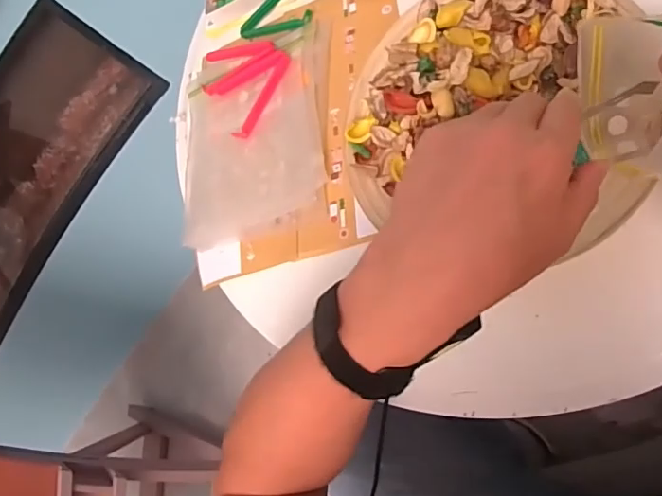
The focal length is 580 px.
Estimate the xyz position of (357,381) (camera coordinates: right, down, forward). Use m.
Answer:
(0.012, 0.075, 0.321)

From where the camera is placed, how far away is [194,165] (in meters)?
0.70

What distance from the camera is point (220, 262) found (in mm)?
658

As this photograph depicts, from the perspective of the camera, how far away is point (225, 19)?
2.425 feet

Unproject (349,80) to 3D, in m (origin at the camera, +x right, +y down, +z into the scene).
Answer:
(0.017, -0.180, 0.615)

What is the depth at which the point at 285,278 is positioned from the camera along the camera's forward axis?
59.1 centimetres

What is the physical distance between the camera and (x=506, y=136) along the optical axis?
27.9 centimetres

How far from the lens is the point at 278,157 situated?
0.62m

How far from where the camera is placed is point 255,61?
0.67 meters

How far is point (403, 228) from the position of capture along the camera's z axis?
296 millimetres

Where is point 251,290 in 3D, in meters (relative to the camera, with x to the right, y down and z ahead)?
(-0.086, 0.046, 0.620)

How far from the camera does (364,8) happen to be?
635mm
